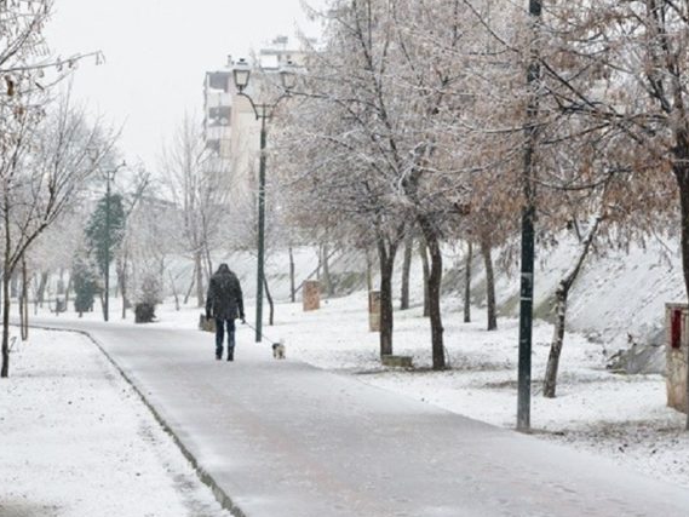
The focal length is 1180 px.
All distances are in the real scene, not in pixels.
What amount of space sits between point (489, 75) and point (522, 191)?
128cm

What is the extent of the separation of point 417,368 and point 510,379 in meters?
2.79

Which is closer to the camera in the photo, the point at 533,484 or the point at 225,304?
the point at 533,484

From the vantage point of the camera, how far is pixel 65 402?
14.8 m

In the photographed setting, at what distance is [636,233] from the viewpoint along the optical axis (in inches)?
597

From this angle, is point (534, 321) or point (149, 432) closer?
point (149, 432)

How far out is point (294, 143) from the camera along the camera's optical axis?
67.8 feet

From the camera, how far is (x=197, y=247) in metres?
58.0

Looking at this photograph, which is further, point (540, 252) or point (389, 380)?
point (540, 252)

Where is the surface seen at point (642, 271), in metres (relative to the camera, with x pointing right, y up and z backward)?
(6.40, -0.29, -25.62)

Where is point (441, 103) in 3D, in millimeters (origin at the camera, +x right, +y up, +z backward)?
(1443, 2312, -17650)

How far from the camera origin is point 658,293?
23370 mm

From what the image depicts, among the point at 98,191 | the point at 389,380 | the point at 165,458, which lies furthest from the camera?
the point at 98,191

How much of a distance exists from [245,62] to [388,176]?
10.2 metres

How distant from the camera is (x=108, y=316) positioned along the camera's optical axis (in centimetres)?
5811

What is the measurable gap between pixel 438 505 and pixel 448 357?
1452 centimetres

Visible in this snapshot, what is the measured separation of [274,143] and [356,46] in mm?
2773

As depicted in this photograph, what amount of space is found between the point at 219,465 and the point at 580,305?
18.6m

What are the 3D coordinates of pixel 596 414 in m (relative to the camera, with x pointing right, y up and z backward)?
(2.91, -1.81, -13.77)

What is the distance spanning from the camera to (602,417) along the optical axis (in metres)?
13.5

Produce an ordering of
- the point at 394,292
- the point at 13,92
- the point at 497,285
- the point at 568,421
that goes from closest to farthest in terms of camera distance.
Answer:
the point at 13,92 < the point at 568,421 < the point at 497,285 < the point at 394,292

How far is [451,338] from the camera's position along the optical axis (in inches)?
1086

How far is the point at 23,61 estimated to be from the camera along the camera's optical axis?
10.3 meters
